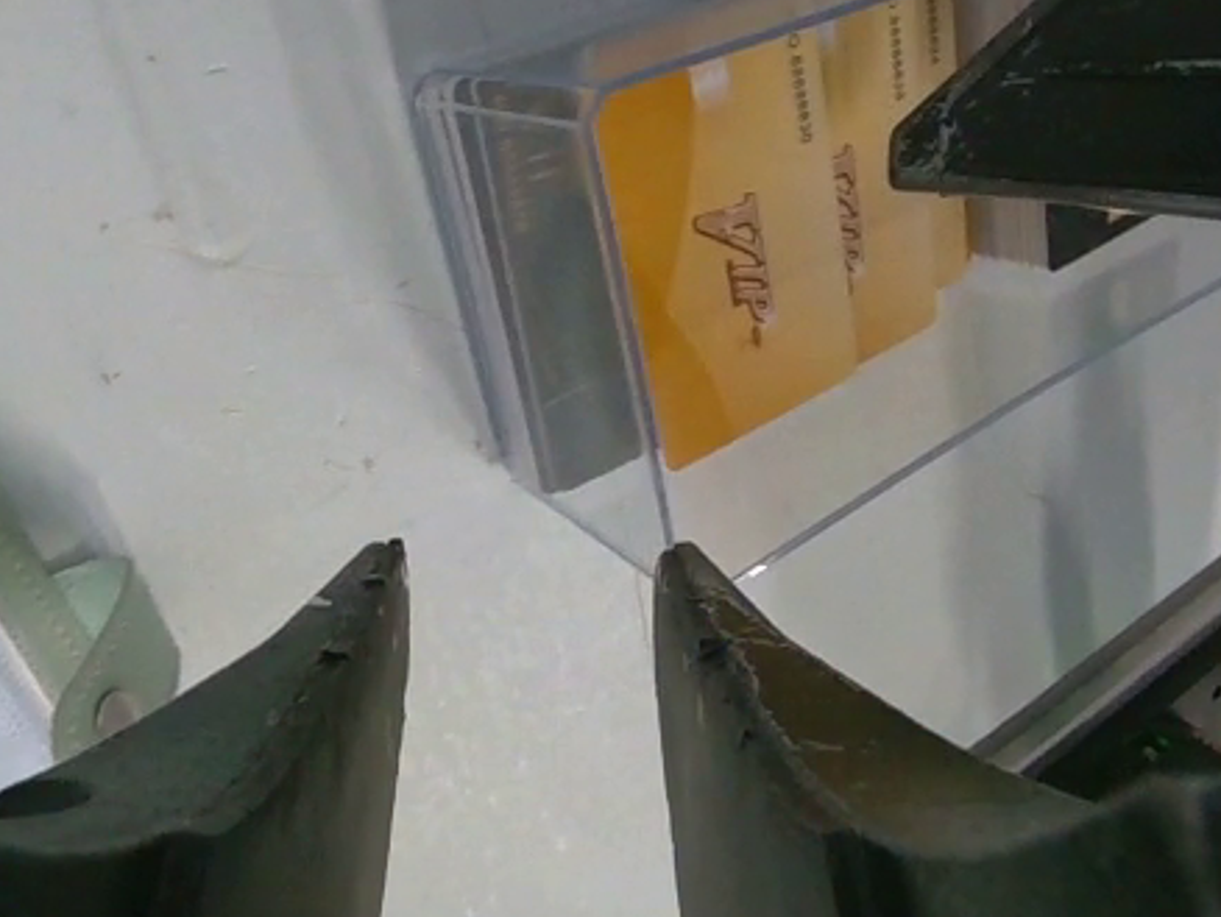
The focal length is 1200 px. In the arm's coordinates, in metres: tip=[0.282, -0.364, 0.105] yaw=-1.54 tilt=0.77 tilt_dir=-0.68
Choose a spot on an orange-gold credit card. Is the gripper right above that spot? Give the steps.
Orange-gold credit card: pixel (717, 146)
Spot straight below the gripper: (259, 390)
Gap right in the picture ~ 0.085 m
Gap up in the picture ~ 0.042 m
Picture right, in the arm's axes = (cos(yaw), sin(yaw)) = (cos(-1.54), sin(-1.54)) = (0.031, -1.000)
Picture up, in the arm's axes = (-sin(yaw), cos(yaw)) = (1.000, 0.031)
Move = gap right * picture right + gap up * picture up = 0.085 * (0.031, -1.000) + 0.042 * (1.000, 0.031) = (0.045, -0.084) m
Target = tip + move = (0.282, -0.364) + (0.045, -0.084) = (0.327, -0.448) m
Distance to move = sqrt(0.045**2 + (-0.084)**2) = 0.095 m
Lined up (within 0.02 m)? 0.095 >= 0.02, so no
